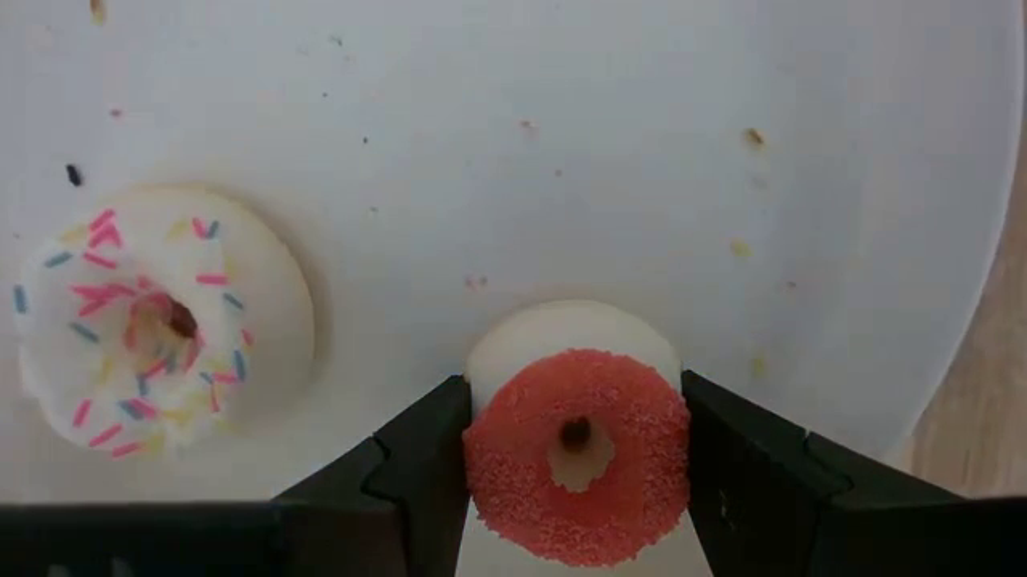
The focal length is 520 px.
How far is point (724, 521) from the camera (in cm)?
8.1
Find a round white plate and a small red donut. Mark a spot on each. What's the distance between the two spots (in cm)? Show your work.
Round white plate: at (487, 153), depth ≈ 10.0 cm
Small red donut: at (586, 529), depth ≈ 8.6 cm
Gap in the image plane ≈ 6.9 cm
Depth gap = 10.0 − 8.6 = 1.4 cm
Straight-line distance = √(gap in the image plane² + depth gap²) = √(6.9² + 1.4²) = 7.0 cm
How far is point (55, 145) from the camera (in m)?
0.10
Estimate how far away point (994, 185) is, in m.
0.08
